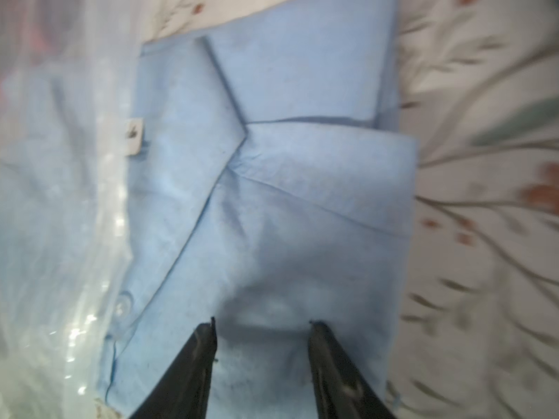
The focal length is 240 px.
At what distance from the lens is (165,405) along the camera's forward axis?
5.8cm

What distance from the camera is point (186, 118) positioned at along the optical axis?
118 mm

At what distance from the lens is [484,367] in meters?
0.087

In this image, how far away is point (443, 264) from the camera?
0.091m

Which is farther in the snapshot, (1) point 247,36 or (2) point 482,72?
(1) point 247,36

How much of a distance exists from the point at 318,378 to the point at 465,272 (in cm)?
6.4

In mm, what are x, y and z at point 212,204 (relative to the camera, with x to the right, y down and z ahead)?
(-32, -2, 110)

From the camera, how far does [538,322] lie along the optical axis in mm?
82

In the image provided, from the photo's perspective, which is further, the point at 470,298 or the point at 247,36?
the point at 247,36

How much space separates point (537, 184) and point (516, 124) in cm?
2.0

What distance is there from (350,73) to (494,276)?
86mm

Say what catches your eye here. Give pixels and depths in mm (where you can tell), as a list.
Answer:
- clear crinkly plastic vacuum bag [37,254]
- light blue folded cotton shirt [291,145]: 101 mm

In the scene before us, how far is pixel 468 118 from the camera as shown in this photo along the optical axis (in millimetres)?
88

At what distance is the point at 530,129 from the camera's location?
0.083 m

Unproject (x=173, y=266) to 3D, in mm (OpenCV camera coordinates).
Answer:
(-56, 28, 119)

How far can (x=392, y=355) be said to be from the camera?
0.097m

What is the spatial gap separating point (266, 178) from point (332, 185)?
1.12 inches
